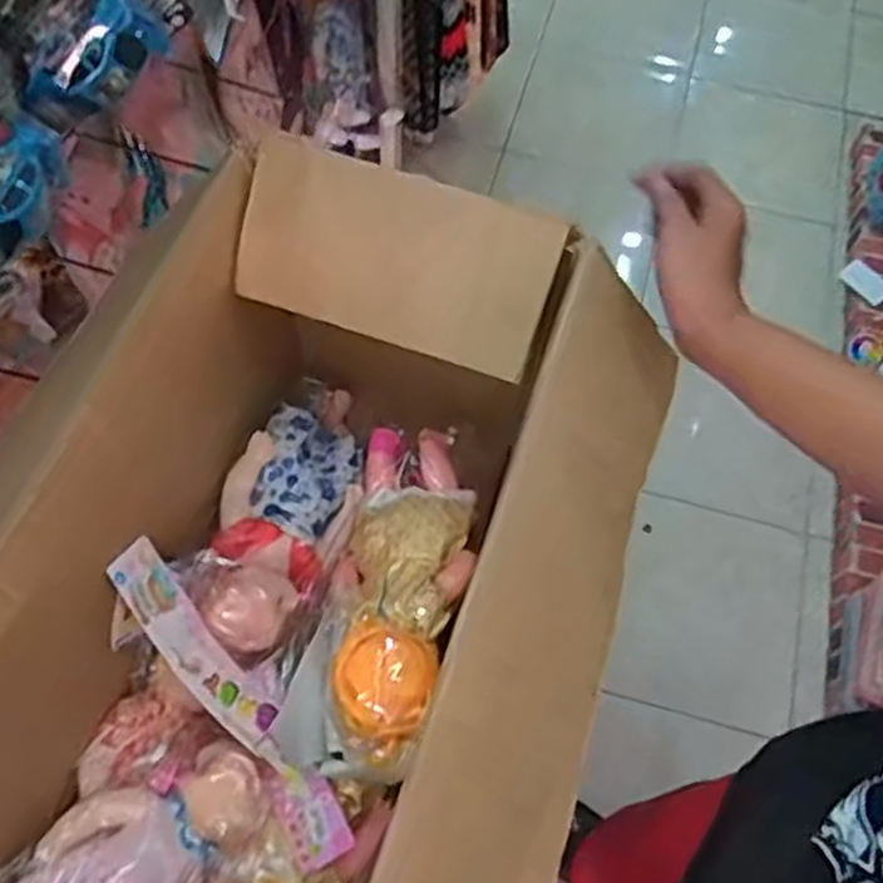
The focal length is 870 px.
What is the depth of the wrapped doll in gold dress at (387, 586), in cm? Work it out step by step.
Edges: (445, 433), (328, 776)
True span: about 33.4 cm
Span in the image = sqrt((445 - 328)^2 + (776 - 433)^2) = 362 px
Depth = focal length * true span / span in the image = 870 * 33.4 / 362 = 80.3 cm
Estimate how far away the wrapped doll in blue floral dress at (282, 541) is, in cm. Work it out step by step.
Edges: (349, 391), (222, 648)
True span: about 27.8 cm
Span in the image = sqrt((349 - 222)^2 + (648 - 391)^2) = 287 px
Depth = focal length * true span / span in the image = 870 * 27.8 / 287 = 84.3 cm
